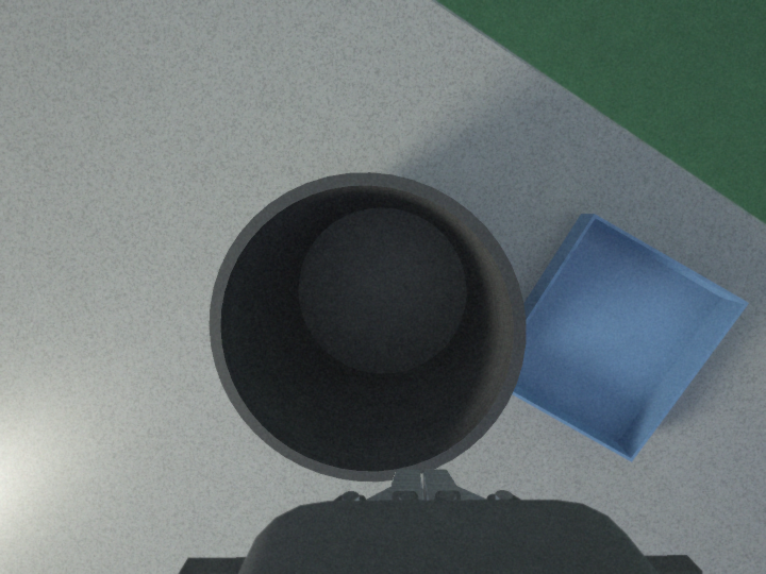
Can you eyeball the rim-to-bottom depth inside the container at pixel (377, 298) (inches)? 3.8 in
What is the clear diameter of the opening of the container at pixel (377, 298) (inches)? 4.5 in
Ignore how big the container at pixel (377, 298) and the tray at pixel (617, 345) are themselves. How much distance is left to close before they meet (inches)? 0.8 in
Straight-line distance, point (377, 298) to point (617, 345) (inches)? 5.7 in
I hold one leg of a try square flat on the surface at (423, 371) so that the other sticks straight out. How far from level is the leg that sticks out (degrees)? 10 deg
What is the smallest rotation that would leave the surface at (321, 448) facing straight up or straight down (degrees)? 90 deg
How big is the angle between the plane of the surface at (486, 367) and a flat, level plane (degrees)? 88 deg
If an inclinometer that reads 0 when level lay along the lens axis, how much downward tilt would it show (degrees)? 80 deg
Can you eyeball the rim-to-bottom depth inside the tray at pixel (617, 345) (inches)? 0.7 in
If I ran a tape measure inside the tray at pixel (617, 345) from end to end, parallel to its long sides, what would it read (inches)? 4.1 in
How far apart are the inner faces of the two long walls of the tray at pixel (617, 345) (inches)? 3.7 in
